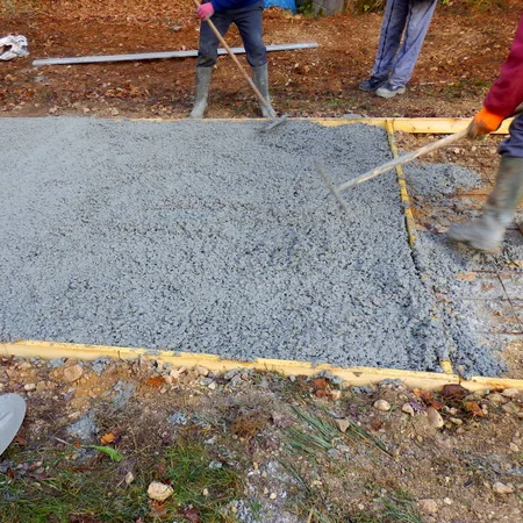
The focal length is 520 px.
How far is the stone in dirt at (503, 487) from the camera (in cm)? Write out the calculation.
Opposite edges: (492, 485), (512, 492)
Physical size: about 6.4 cm
Size in the image = sqrt((512 - 492)^2 + (492 - 485)^2) = 21 px
Depth = focal length * physical size / size in the image = 520 * 6.4 / 21 = 158.5 cm
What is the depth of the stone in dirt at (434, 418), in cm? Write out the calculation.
Opposite edges: (429, 406), (440, 428)
Physical size: about 8.2 cm
Size in the image = sqrt((440 - 429)^2 + (428 - 406)^2) = 25 px
Depth = focal length * physical size / size in the image = 520 * 8.2 / 25 = 170.6 cm
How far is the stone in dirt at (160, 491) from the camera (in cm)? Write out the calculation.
Opposite edges: (146, 491), (173, 491)
Physical size: about 8.2 cm
Size in the image = 173 - 146 = 27 px
Depth = focal length * physical size / size in the image = 520 * 8.2 / 27 = 157.9 cm
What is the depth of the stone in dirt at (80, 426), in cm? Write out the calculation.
Opposite edges: (66, 429), (98, 429)
Physical size: about 11.0 cm
Size in the image = 98 - 66 = 32 px
Depth = focal length * physical size / size in the image = 520 * 11.0 / 32 = 178.8 cm
